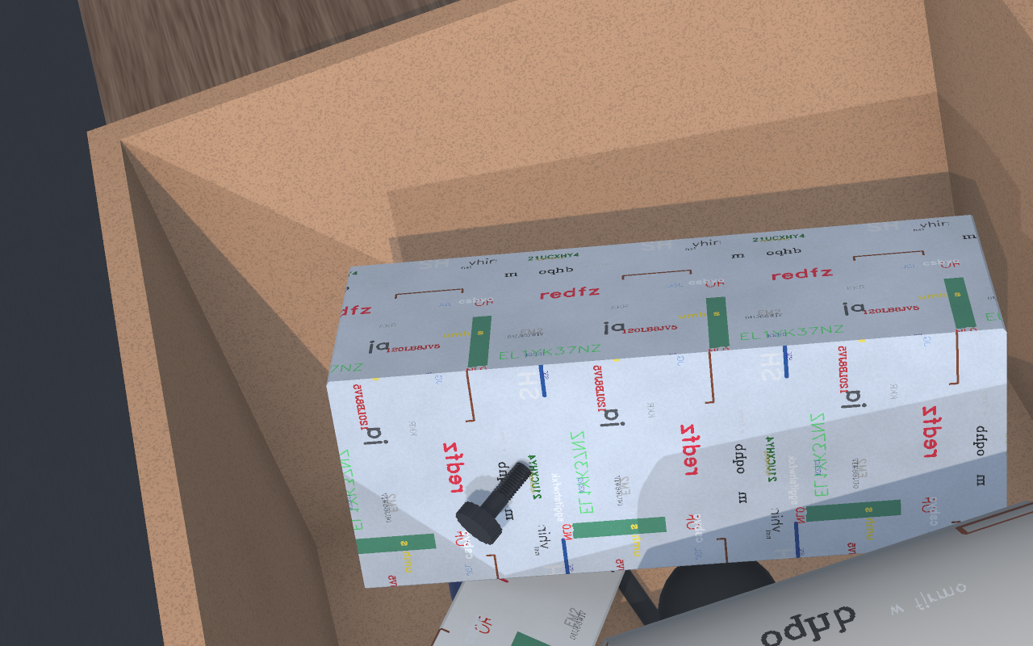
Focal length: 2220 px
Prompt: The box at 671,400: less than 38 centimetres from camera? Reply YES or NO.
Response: NO.

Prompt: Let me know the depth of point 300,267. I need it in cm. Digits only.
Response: 79.6

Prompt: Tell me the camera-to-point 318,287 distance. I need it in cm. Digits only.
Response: 80.4

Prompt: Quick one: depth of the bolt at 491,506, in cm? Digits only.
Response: 66.7

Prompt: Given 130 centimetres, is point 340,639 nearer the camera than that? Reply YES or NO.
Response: YES.

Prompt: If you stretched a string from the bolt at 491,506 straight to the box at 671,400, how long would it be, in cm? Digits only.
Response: 6.3

